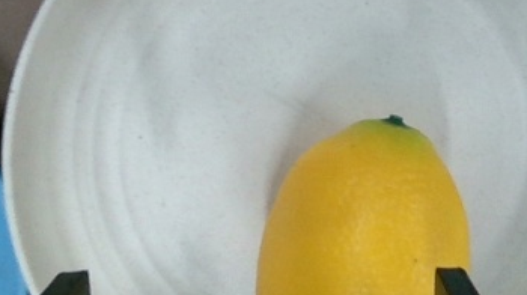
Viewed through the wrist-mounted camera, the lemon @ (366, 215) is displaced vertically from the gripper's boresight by 1.8 cm up.
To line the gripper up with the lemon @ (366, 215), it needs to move 2.9 cm to the right.
